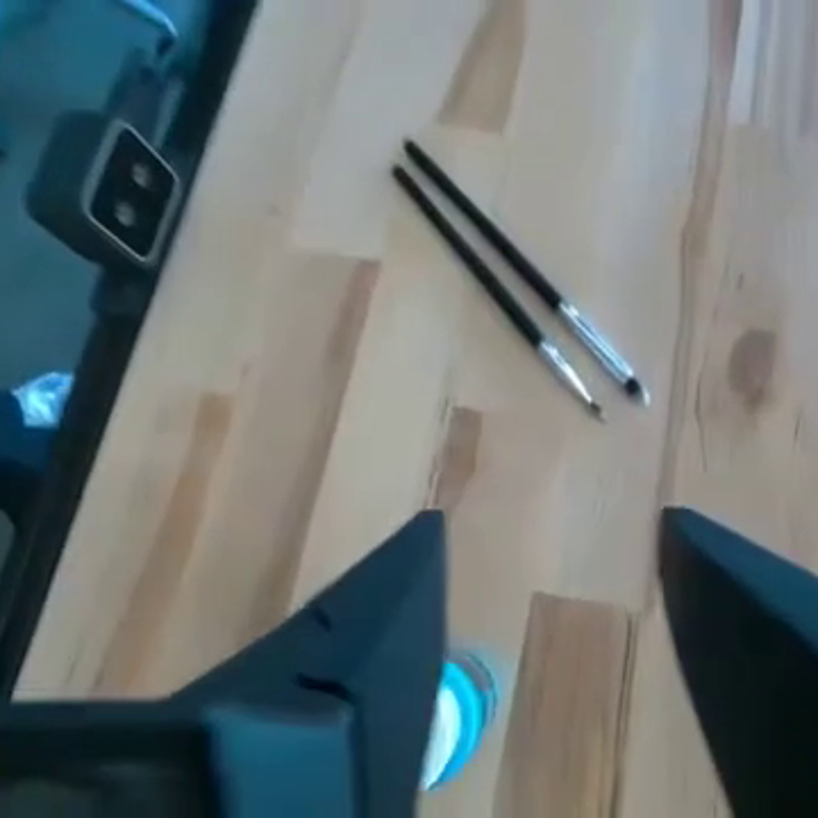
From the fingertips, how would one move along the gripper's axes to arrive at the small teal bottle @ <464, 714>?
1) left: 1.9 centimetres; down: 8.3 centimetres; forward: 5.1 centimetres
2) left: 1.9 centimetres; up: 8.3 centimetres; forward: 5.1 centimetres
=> 1
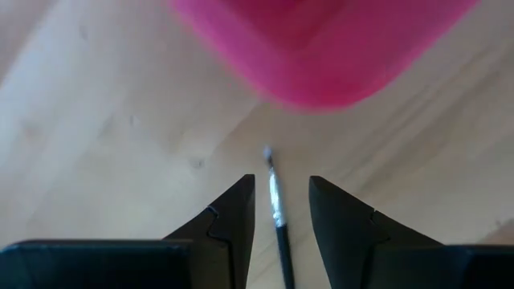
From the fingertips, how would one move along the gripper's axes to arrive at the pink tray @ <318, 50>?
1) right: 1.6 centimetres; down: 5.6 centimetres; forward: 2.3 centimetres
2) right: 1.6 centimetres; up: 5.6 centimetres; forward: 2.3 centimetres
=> 2
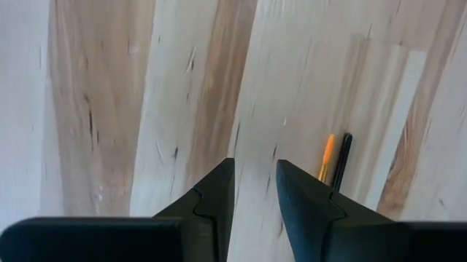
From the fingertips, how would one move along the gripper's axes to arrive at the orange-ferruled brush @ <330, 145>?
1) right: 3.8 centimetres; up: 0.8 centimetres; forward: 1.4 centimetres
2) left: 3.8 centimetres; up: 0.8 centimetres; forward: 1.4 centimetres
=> 1
